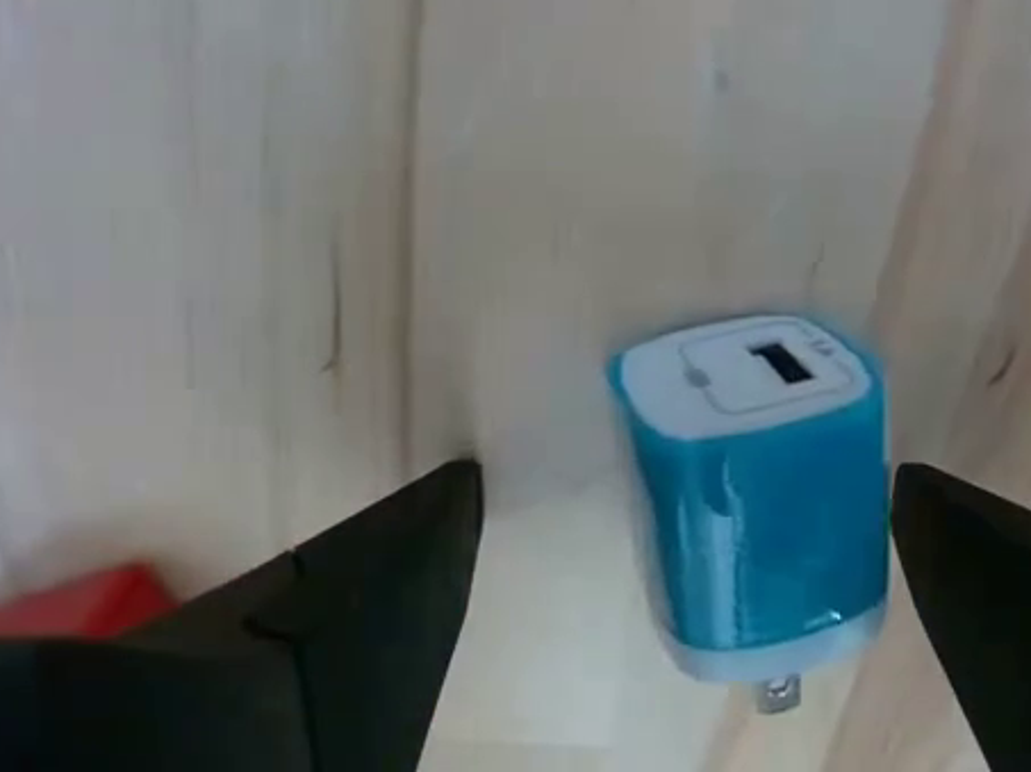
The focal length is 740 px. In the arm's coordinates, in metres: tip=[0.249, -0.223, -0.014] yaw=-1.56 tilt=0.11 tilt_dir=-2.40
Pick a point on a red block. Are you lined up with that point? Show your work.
Red block: at (105, 602)
Going straight down, the gripper lands at: (691, 492)
Offset right in the picture ≈ -0.083 m
Offset up in the picture ≈ -0.010 m
Picture right, in the arm's axes = (cos(yaw), sin(yaw)) = (cos(-1.56), sin(-1.56)) = (0.011, -1.000)
Picture up, in the arm's axes = (-sin(yaw), cos(yaw)) = (1.000, 0.011)
Move = offset right · picture right + offset up · picture up = -0.083 · (0.011, -1.000) + (-0.010) · (1.000, 0.011) = (-0.011, 0.083) m
New position = tip + move = (0.249, -0.223) + (-0.011, 0.083) = (0.238, -0.140) m
Distance to move = √((-0.011)² + 0.083²) = 0.084 m
Lined up (within 0.02 m)? 0.084 ≥ 0.02, so no
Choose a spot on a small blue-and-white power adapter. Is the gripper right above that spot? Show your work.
Small blue-and-white power adapter: at (752, 404)
Going straight down, the gripper lands at: (691, 492)
Offset right in the picture ≈ 0.003 m
Offset up in the picture ≈ 0.024 m
Picture right, in the arm's axes = (cos(yaw), sin(yaw)) = (cos(-1.56), sin(-1.56)) = (0.011, -1.000)
Picture up, in the arm's axes = (-sin(yaw), cos(yaw)) = (1.000, 0.011)
Move = offset right · picture right + offset up · picture up = 0.003 · (0.011, -1.000) + 0.024 · (1.000, 0.011) = (0.024, -0.003) m
New position = tip + move = (0.249, -0.223) + (0.024, -0.003) = (0.273, -0.226) m
Distance to move = √(0.024² + (-0.003)²) = 0.024 m
Lined up (within 0.02 m)? 0.024 ≥ 0.02, so no
